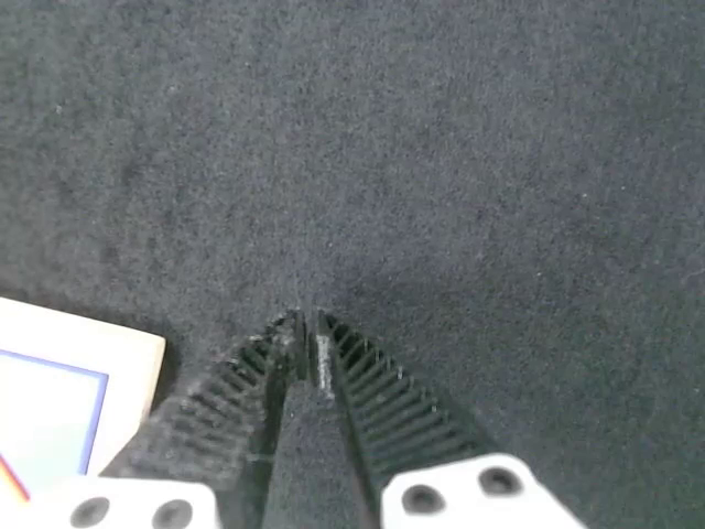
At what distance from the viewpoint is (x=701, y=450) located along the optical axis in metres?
0.15

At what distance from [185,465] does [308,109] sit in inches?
3.59

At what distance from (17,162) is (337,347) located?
0.10 meters

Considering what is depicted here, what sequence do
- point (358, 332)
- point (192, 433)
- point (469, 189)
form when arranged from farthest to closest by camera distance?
point (469, 189), point (358, 332), point (192, 433)

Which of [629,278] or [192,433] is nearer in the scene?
[192,433]

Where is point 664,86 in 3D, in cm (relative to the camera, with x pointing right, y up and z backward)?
(8.8, 4.7, -13.9)

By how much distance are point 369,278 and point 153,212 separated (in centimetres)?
6.1

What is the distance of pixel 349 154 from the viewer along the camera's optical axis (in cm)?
13.5

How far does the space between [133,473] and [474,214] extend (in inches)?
4.01

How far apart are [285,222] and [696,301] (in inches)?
4.73

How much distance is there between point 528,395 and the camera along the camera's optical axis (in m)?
0.14

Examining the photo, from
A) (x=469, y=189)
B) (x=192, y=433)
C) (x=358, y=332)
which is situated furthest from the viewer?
(x=469, y=189)

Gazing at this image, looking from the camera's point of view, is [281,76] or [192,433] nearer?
[192,433]

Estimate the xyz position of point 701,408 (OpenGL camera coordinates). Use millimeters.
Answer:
(105, -45, -148)

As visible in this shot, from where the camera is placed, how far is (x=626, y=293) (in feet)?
0.47

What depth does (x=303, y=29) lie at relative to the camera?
13.1cm

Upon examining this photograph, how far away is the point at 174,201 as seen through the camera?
0.13 meters

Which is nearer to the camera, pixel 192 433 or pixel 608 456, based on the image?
pixel 192 433

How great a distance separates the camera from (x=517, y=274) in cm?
14.1

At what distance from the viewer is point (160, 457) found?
3.19 inches

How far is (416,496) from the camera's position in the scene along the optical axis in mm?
75

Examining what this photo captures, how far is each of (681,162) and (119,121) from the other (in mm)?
154

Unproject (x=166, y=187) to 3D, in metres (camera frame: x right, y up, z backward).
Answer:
(-0.048, 0.018, -0.133)
